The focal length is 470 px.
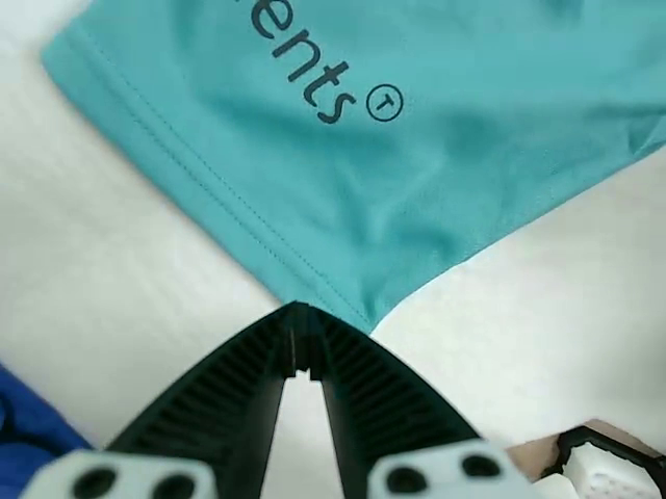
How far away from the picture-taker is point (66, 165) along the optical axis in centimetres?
17.1

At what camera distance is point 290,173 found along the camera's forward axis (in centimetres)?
17.7

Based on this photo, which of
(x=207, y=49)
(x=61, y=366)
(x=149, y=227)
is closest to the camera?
(x=207, y=49)

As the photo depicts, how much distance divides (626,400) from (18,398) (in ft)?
0.98

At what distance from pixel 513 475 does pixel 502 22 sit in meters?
0.14

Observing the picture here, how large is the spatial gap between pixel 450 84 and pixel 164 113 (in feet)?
0.33

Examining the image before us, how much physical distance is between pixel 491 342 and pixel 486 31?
5.34 inches

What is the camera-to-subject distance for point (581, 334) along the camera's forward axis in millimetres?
223

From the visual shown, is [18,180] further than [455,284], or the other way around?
[455,284]

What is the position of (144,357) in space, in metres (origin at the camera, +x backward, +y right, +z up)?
(-0.216, -0.086, -0.049)

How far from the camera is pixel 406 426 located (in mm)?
87

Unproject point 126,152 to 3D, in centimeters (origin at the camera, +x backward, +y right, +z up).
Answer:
(-17.0, -7.5, 3.5)

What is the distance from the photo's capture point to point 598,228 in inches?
7.70

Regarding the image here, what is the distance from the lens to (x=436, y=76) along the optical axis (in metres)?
0.16

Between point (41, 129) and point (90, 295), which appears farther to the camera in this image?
point (90, 295)

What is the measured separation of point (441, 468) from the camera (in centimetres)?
7.5

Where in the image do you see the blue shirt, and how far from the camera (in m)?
(26, 438), 0.222 m

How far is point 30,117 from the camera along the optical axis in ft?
0.53
